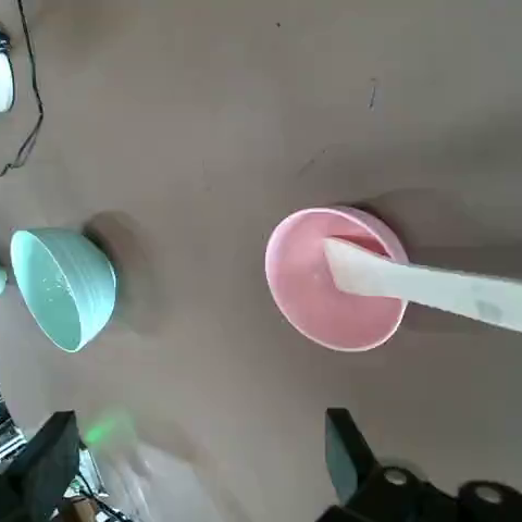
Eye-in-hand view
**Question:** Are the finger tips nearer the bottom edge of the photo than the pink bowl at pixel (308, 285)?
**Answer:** Yes.

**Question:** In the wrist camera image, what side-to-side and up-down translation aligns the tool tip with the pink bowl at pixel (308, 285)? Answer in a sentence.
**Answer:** Translate 7.9 cm to the right and 0.8 cm up.

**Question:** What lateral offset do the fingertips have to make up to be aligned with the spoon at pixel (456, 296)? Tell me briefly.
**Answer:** Close to 13.6 cm to the right.

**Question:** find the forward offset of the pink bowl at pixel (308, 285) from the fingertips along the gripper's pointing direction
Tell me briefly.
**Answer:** Looks like 22.5 cm.

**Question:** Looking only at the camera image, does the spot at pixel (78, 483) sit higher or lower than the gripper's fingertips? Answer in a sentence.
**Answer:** In the camera image, the spot at pixel (78, 483) appears lower than the gripper's fingertips.

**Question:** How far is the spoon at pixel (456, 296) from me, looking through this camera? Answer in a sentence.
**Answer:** The camera is 23.6 cm from the spoon at pixel (456, 296).

